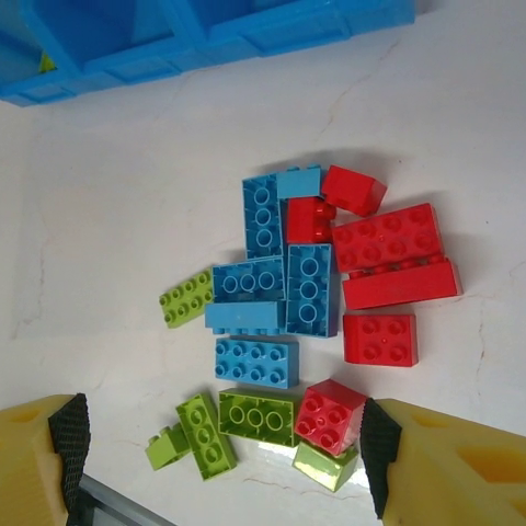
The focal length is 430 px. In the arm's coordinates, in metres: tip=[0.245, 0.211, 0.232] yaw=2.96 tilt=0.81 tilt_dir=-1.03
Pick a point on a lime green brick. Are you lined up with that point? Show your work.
Lime green brick: pixel (183, 301)
Spot straight below the gripper: (414, 348)
Gap right in the picture: about -0.190 m
Gap up in the picture: about 0.030 m
Picture right, in the arm's axes = (cos(yaw), sin(yaw)) = (cos(2.96), sin(2.96)) = (-0.984, 0.181)
Picture up, in the arm's axes = (-sin(yaw), cos(yaw)) = (-0.181, -0.984)
Move = gap right * picture right + gap up * picture up = -0.190 * (-0.984, 0.181) + 0.030 * (-0.181, -0.984) = (0.182, -0.064) m
New position = tip + move = (0.245, 0.211) + (0.182, -0.064) = (0.427, 0.147) m
Distance to move = sqrt(0.182^2 + (-0.064)^2) = 0.193 m
Lined up (within 0.02 m)? 0.193 >= 0.02, so no
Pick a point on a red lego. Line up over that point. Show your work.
Red lego: pixel (332, 408)
Spot straight below the gripper: (414, 348)
Gap right in the picture: about -0.045 m
Gap up in the picture: about -0.037 m
Picture right, in the arm's axes = (cos(yaw), sin(yaw)) = (cos(2.96), sin(2.96)) = (-0.984, 0.181)
Picture up, in the arm's axes = (-sin(yaw), cos(yaw)) = (-0.181, -0.984)
Move = gap right * picture right + gap up * picture up = -0.045 * (-0.984, 0.181) + (-0.037) * (-0.181, -0.984) = (0.051, 0.028) m
New position = tip + move = (0.245, 0.211) + (0.051, 0.028) = (0.296, 0.239) m
Distance to move = sqrt(0.051^2 + 0.028^2) = 0.058 m
Lined up before the move (within 0.02 m)? 0.058 >= 0.02, so no
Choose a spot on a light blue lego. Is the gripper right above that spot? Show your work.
Light blue lego: pixel (269, 364)
Spot straight below the gripper: (414, 348)
Gap right in the picture: about -0.100 m
Gap up in the picture: about -0.016 m
Picture right, in the arm's axes = (cos(yaw), sin(yaw)) = (cos(2.96), sin(2.96)) = (-0.984, 0.181)
Picture up, in the arm's axes = (-sin(yaw), cos(yaw)) = (-0.181, -0.984)
Move = gap right * picture right + gap up * picture up = -0.100 * (-0.984, 0.181) + (-0.016) * (-0.181, -0.984) = (0.101, -0.002) m
New position = tip + move = (0.245, 0.211) + (0.101, -0.002) = (0.346, 0.209) m
Distance to move = sqrt(0.101^2 + (-0.002)^2) = 0.101 m
Lined up (within 0.02 m)? 0.101 >= 0.02, so no
